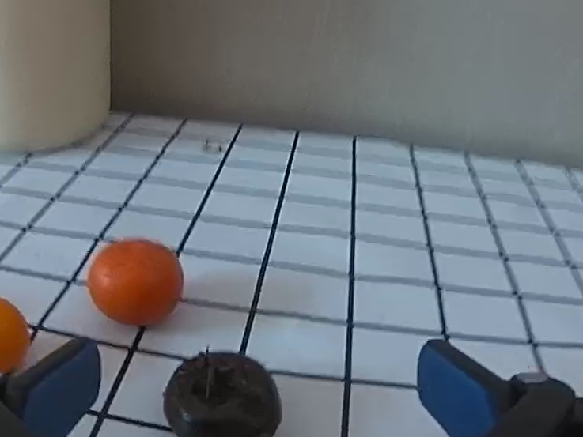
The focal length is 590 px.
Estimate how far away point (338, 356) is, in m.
0.26
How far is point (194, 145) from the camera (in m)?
0.46
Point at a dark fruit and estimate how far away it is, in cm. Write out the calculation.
Pixel: (221, 414)
Edges: (163, 403), (281, 403)
Span in pixels = 281 − 163 = 118 px
Actual span ≈ 4.4 cm
Depth = focal length × actual span ÷ span in pixels = 590 × 4.4 ÷ 118 = 22.0 cm
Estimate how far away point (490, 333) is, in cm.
28.2
